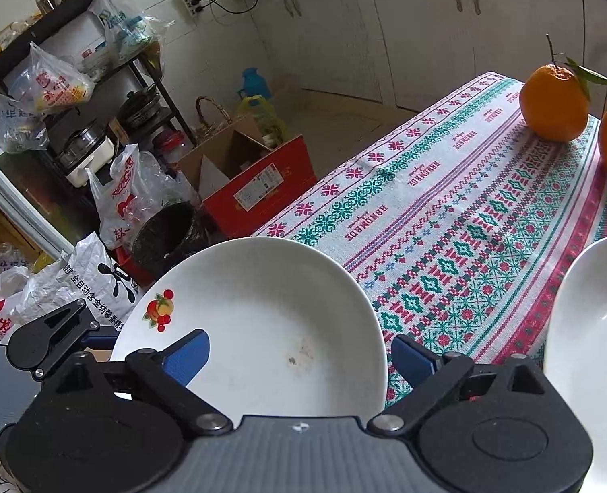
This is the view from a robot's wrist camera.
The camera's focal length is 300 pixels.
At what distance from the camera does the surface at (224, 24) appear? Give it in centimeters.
Looks like 124.9 centimeters.
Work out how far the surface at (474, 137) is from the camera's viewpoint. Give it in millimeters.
Maybe 245 millimeters.
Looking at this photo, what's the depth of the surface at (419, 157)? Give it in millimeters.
243 millimeters or so.
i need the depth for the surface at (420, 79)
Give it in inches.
The depth is 37.8 inches.
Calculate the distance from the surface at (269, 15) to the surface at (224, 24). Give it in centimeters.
It's about 24.9 centimeters.
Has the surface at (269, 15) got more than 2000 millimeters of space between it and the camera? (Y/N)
N
